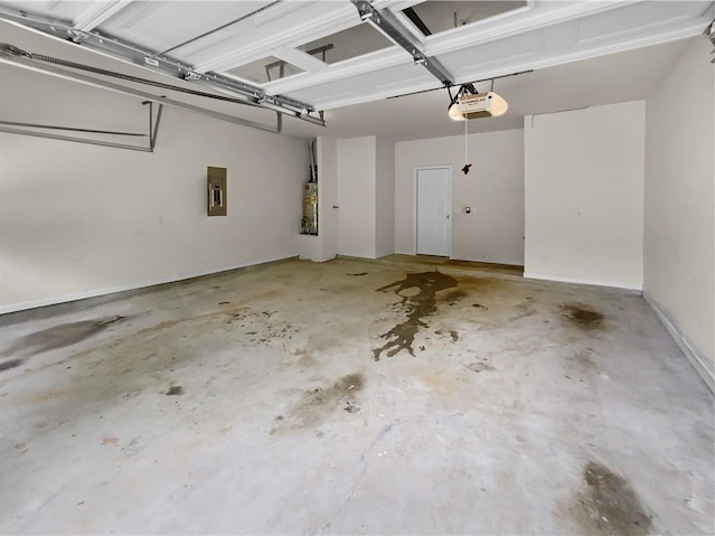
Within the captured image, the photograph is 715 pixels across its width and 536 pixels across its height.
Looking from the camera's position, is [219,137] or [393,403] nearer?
[393,403]

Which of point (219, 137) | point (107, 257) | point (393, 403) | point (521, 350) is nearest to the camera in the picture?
point (393, 403)

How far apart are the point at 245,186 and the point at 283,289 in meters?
2.53

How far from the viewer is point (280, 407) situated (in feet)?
7.42

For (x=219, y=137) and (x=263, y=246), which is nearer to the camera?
(x=219, y=137)

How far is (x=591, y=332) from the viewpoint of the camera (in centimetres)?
351

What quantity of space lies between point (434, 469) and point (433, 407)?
1.78 ft

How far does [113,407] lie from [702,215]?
15.3 feet

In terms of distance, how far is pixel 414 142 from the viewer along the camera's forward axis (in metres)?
8.00

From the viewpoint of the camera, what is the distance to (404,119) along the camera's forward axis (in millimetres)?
5795

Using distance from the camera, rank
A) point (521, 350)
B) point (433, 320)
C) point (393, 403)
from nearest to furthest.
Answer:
point (393, 403)
point (521, 350)
point (433, 320)

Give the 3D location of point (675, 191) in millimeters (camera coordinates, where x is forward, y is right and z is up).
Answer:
(3592, 3248, 777)

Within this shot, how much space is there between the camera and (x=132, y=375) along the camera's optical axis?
270cm

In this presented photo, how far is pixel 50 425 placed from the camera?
210 cm

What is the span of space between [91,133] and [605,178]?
279 inches

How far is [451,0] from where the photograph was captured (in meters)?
2.57

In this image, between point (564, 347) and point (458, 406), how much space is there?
4.98ft

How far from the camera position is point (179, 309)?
4371 mm

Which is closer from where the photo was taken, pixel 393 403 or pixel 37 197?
pixel 393 403

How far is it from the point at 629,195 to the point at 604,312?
2020 millimetres

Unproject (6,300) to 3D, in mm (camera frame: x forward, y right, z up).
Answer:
(3993, -4007, -371)

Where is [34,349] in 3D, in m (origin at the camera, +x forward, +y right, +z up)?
(3.20, -2.96, -0.75)

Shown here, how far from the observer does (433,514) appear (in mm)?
1474
